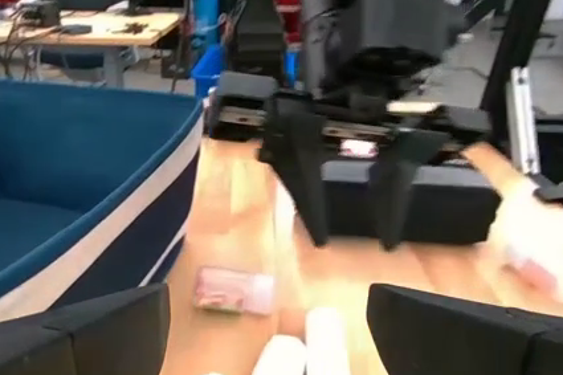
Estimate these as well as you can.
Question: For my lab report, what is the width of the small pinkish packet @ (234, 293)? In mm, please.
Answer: 33 millimeters

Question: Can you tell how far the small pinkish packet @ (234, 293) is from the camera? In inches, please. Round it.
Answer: 13 inches

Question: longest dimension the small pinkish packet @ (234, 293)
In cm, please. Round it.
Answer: 6 centimeters

